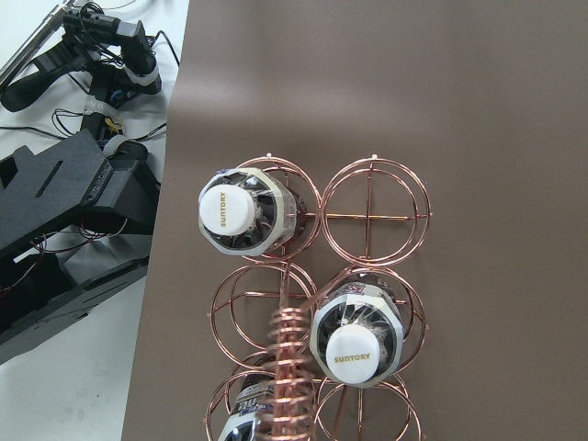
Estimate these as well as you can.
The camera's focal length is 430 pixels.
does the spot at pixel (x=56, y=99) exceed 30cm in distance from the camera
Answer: Yep.
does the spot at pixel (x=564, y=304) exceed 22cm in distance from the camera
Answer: Yep.
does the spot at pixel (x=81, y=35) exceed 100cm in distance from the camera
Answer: Nope.
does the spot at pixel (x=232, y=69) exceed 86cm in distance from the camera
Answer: Nope.
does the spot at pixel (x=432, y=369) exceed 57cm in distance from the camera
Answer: Nope.
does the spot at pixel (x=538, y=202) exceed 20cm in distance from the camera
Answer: Yep.
